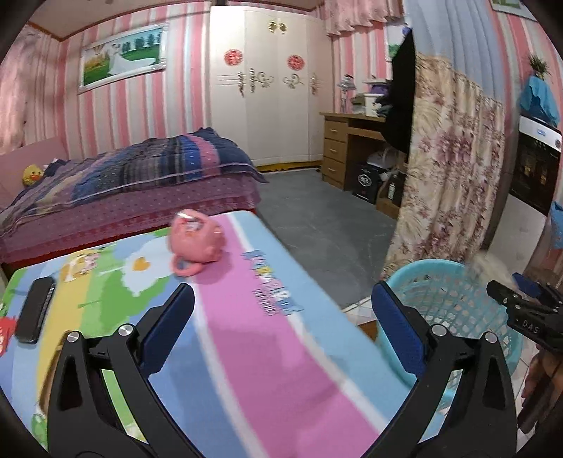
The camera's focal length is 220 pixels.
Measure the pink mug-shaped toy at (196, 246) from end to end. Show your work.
True span: about 9.6 cm
Endpoints: (192, 209), (200, 272)
Apparent span = sqrt((200 - 192)^2 + (272 - 209)^2) = 64 px
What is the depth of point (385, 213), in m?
1.589
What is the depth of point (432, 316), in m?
0.318
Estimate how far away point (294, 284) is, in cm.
29.0
